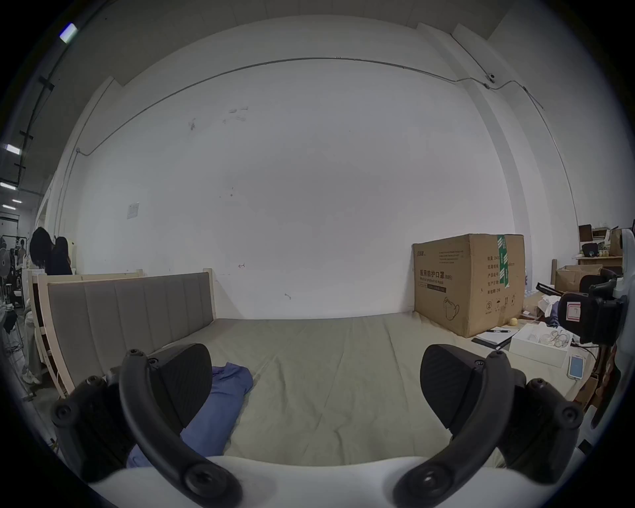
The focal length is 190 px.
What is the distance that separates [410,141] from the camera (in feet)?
4.411

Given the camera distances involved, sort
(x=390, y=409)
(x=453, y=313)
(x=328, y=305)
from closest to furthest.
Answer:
1. (x=390, y=409)
2. (x=453, y=313)
3. (x=328, y=305)

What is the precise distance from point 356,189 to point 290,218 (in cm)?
53.4

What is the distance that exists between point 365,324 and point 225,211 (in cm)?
129.3

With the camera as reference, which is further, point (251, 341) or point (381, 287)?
point (381, 287)

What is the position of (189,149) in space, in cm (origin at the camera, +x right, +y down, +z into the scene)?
(-124.5, -102.3, 135.3)

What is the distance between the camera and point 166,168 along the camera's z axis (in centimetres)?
134.7

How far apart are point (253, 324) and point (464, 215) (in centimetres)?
192.8

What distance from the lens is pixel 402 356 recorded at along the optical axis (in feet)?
2.094

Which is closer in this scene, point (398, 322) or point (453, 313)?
point (453, 313)

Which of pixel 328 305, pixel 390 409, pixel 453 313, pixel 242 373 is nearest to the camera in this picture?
pixel 390 409

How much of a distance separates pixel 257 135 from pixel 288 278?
124.3 cm

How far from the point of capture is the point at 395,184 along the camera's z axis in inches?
52.43

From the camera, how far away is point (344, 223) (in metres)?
1.322

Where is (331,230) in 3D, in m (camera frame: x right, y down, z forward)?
(0.094, -0.176, 1.320)

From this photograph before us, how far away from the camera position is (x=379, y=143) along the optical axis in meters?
1.345

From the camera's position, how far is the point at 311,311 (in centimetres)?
129.6

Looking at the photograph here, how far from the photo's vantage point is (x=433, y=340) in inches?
28.54

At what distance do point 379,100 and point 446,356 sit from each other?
82.40 inches

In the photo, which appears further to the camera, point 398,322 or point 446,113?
point 446,113

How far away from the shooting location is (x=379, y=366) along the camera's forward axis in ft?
1.928

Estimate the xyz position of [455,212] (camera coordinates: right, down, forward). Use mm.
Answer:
(1188, -367, 1321)

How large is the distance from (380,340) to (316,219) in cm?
89.4
